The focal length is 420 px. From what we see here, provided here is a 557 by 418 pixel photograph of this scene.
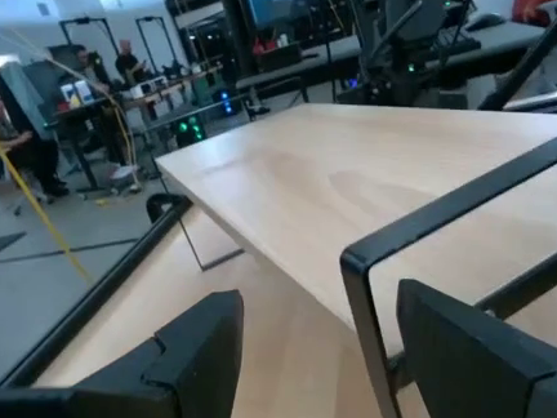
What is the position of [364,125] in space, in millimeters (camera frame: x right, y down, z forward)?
(73, -71, 359)

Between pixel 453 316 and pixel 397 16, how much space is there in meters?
0.476

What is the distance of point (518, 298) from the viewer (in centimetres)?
13.6

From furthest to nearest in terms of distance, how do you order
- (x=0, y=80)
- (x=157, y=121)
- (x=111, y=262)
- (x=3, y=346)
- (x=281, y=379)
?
1. (x=157, y=121)
2. (x=0, y=80)
3. (x=111, y=262)
4. (x=3, y=346)
5. (x=281, y=379)

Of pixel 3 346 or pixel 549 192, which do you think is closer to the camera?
pixel 549 192

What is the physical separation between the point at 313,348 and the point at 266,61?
96.7 centimetres

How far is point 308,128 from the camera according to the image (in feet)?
1.326

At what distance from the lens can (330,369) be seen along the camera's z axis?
31.8 centimetres

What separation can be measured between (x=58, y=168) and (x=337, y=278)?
14.352ft

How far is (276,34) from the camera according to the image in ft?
3.795

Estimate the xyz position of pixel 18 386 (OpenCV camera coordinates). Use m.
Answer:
(-0.254, 0.173, 0.398)

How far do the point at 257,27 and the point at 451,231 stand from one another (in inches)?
40.94

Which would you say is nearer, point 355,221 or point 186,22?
point 355,221

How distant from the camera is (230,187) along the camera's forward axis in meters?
0.313

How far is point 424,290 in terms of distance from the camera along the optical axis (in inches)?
3.79

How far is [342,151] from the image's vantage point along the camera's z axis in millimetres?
316

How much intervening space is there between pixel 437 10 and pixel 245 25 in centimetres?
72.3

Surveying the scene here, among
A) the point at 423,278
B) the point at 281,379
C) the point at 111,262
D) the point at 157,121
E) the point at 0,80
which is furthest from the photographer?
the point at 157,121

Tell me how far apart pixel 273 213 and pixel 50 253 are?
136.39 inches

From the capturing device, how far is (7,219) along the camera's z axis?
14.247 feet

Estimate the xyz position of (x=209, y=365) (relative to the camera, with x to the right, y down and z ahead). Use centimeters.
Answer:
(-1.2, 2.8, 7.3)

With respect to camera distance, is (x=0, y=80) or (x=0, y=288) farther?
(x=0, y=80)

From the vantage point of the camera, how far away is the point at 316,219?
0.226 metres
